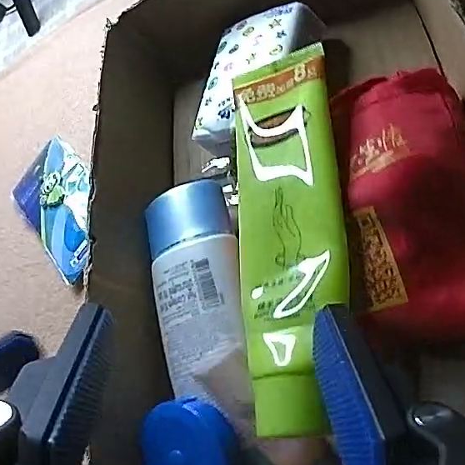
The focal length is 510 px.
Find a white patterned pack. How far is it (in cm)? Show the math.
Position in the image: (258, 56)
Edge pixels: (192, 137), (298, 2)
Apparent size = sqrt((298 - 192)^2 + (137 - 2)^2) = 172 px
Real size: about 8.6 cm
Depth = focal length * real size / apparent size = 510 * 8.6 / 172 = 25.5 cm
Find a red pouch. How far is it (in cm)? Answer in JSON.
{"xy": [426, 222], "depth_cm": 16.8}
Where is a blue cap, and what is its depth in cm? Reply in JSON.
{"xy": [191, 456], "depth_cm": 17.6}
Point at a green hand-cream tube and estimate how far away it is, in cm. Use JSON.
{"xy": [291, 240], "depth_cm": 17.2}
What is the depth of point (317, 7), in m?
0.256
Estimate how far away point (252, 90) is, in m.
0.220
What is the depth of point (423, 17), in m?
0.229
